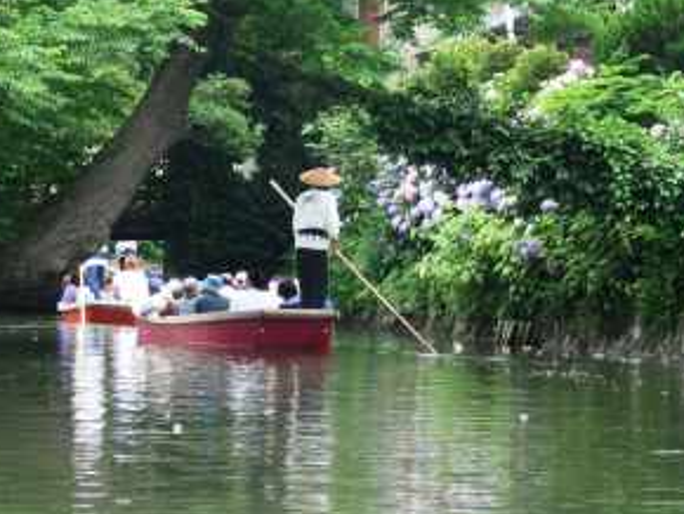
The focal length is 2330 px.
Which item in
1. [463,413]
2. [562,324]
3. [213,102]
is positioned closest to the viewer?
[463,413]

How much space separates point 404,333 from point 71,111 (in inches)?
421

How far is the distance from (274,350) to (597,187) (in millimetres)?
4617

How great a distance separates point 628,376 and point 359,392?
469cm

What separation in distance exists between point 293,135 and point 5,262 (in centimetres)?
2345

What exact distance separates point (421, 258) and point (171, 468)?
2910 cm

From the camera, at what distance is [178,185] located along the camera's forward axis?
5406cm

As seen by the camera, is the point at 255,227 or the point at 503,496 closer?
the point at 503,496

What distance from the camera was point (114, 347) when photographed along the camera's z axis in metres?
33.1

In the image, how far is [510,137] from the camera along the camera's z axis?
31120 millimetres

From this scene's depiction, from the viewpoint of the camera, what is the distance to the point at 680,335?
2981cm

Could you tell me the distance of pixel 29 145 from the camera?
3086cm

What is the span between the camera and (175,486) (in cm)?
1166

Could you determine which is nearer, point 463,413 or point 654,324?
point 463,413

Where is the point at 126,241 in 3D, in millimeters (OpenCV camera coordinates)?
(-5956, -426, 64253)

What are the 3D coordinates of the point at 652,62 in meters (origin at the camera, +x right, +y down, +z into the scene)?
(5.11, -3.20, 38.86)

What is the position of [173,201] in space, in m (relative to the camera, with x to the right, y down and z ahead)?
(-3.92, -1.29, 54.11)

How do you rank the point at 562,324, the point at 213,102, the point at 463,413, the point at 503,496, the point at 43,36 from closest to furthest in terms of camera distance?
the point at 503,496
the point at 463,413
the point at 43,36
the point at 562,324
the point at 213,102

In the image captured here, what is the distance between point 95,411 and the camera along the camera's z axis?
1792 centimetres

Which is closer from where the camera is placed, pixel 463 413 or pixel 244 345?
pixel 463 413

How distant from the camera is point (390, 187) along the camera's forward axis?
142ft

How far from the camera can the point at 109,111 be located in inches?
1222

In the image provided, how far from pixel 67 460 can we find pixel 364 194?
1369 inches
